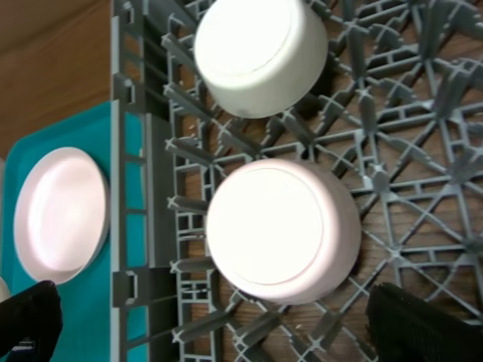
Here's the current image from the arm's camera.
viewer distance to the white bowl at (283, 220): 21.9cm
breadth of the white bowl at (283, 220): 10.8cm
